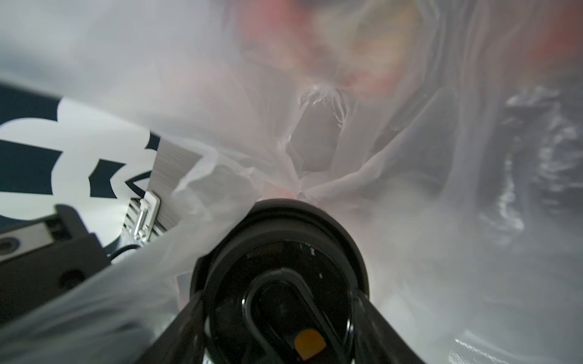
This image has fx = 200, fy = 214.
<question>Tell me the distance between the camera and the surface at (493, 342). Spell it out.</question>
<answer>One hundred seventy-nine millimetres</answer>
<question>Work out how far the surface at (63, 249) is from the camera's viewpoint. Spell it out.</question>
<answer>Seventy-three millimetres</answer>
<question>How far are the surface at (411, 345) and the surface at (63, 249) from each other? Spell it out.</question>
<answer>Two hundred eighty-six millimetres</answer>
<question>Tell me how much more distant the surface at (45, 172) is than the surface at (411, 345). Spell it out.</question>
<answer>Two hundred forty-two millimetres</answer>
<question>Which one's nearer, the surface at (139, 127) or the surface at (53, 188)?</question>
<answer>The surface at (53, 188)</answer>
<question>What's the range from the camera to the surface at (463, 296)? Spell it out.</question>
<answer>One hundred ninety-two millimetres</answer>
